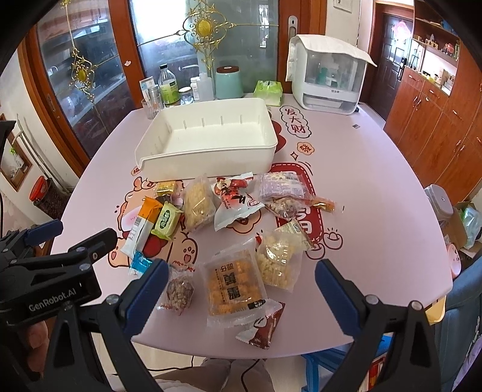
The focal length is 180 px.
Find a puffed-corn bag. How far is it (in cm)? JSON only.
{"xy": [278, 262], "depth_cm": 25.7}
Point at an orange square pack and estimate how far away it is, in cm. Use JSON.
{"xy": [234, 282], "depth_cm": 24.3}
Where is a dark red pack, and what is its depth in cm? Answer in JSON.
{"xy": [264, 327], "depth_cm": 22.6}
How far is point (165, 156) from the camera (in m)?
0.340
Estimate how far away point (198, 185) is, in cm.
34.0
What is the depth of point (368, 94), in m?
2.155
